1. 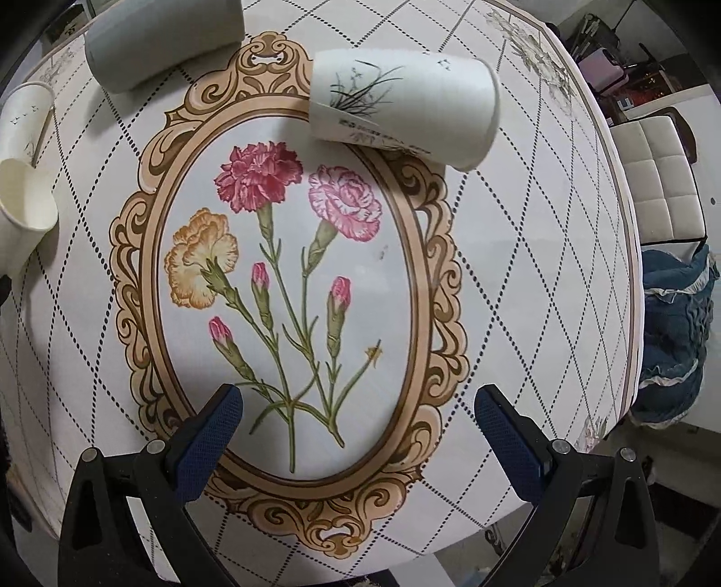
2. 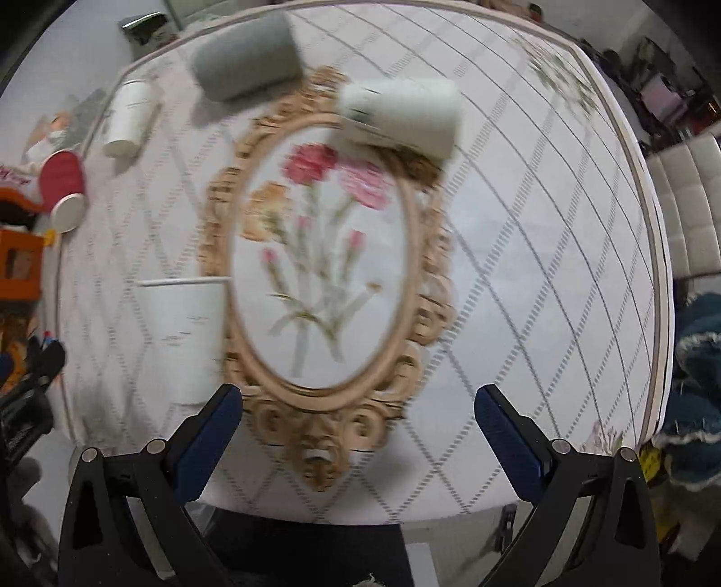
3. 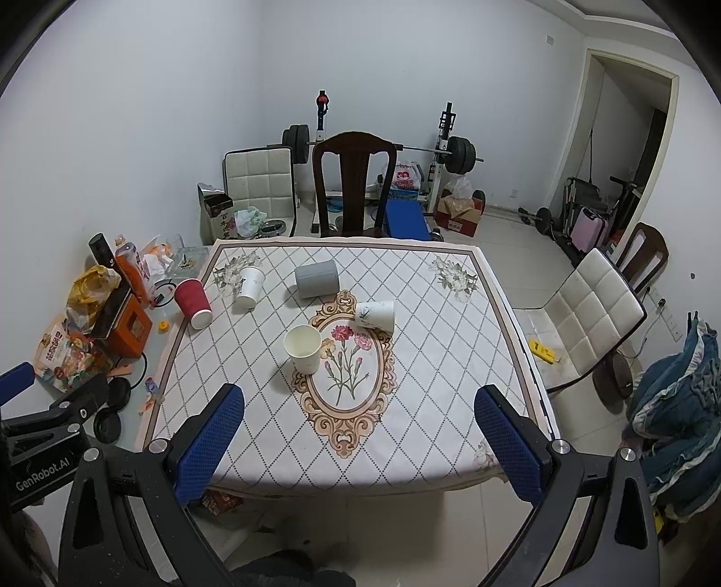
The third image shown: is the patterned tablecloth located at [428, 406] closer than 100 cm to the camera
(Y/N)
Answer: Y
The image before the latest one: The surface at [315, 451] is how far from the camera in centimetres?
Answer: 18.9
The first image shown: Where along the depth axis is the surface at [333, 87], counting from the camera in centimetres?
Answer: 9.0
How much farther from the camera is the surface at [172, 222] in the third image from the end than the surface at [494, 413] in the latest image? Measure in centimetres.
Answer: 2.4
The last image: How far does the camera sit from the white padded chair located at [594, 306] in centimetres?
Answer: 80.8
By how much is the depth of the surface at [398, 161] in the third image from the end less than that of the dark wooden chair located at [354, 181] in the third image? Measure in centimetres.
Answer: 112.8
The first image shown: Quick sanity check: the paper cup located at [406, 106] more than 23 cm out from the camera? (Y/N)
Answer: N
